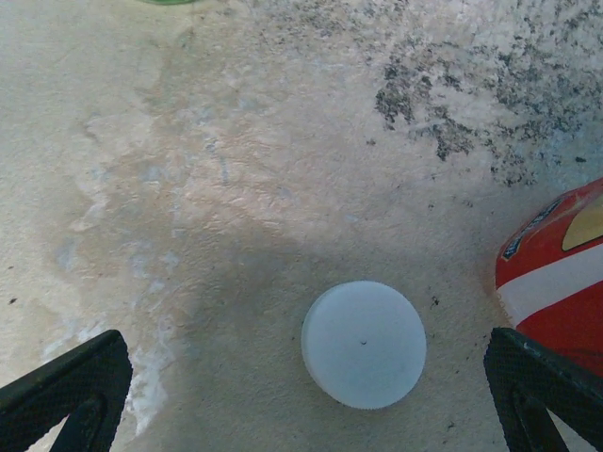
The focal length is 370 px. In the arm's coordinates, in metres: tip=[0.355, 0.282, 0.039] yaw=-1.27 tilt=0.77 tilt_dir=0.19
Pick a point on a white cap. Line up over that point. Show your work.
White cap: at (363, 333)
Going straight down, the gripper lands at: (300, 346)
Gap right in the picture ~ 0.019 m
Gap up in the picture ~ 0.005 m
Picture right, in the arm's axes = (cos(yaw), sin(yaw)) = (cos(-1.27), sin(-1.27)) = (0.296, -0.955)
Picture up, in the arm's axes = (-sin(yaw), cos(yaw)) = (0.955, 0.296)
Move = gap right * picture right + gap up * picture up = 0.019 * (0.296, -0.955) + 0.005 * (0.955, 0.296) = (0.010, -0.017) m
Goal = tip + move = (0.355, 0.282) + (0.010, -0.017) = (0.365, 0.265) m
Distance to move = sqrt(0.010**2 + (-0.017)**2) = 0.01972 m
Already lined up (within 0.02 m)? 0.01972 < 0.02, so yes
